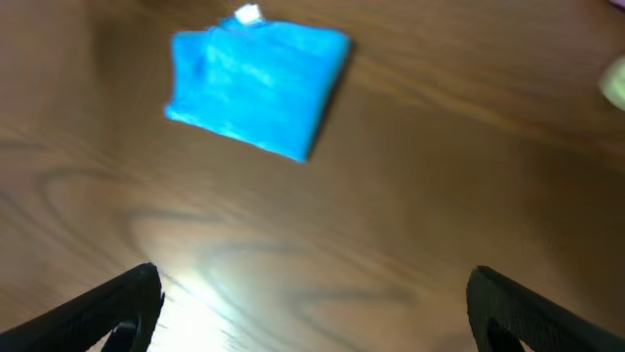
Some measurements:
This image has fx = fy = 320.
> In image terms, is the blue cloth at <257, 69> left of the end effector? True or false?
True
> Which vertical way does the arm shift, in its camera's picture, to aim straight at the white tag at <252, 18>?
Up
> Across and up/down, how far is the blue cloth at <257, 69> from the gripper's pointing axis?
Left by 2.1 inches, up by 1.4 inches
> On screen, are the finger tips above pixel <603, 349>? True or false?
True
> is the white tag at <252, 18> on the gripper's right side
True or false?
False
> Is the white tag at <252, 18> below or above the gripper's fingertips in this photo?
Above
